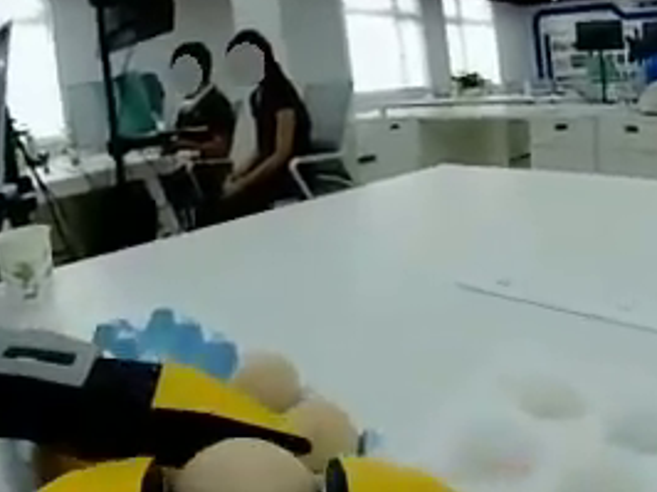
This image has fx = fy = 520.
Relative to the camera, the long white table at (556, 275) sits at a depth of 0.48 m.
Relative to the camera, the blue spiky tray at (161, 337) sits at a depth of 0.36 m.
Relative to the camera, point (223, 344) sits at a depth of 0.32 m.
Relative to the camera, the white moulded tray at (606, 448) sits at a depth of 0.19 m.
